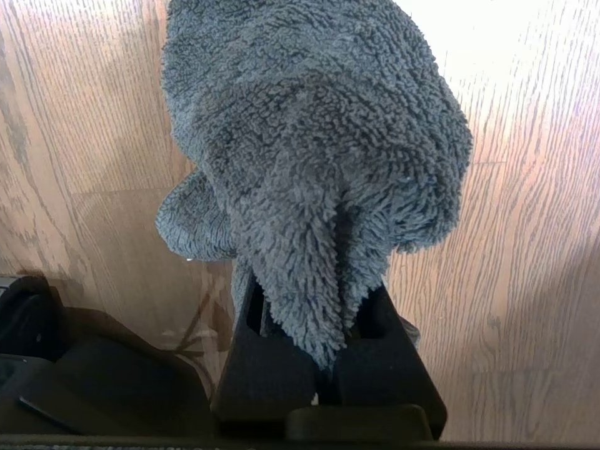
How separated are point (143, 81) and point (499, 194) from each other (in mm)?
433

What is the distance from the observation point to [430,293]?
0.559 metres

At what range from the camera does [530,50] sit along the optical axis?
1.451ft

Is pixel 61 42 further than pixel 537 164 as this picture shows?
No

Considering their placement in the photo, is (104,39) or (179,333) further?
(179,333)

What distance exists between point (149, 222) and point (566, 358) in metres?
0.628

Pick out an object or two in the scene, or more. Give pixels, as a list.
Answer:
- cloth [309,144]

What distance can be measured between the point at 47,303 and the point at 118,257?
11.2 centimetres

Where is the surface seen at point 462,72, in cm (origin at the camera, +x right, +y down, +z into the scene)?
(17.4, -16.3, 44.4)

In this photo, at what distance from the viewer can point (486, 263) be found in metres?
0.548

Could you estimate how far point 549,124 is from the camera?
0.479 metres

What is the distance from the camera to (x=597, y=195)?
523 millimetres

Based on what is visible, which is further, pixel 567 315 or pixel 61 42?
pixel 567 315

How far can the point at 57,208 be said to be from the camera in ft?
1.544

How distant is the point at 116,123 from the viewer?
433mm

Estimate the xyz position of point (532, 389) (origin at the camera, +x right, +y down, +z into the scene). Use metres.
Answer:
(0.357, 0.255, 0.643)

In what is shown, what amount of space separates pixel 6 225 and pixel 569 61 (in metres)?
0.680

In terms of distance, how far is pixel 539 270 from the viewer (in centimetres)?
56.0
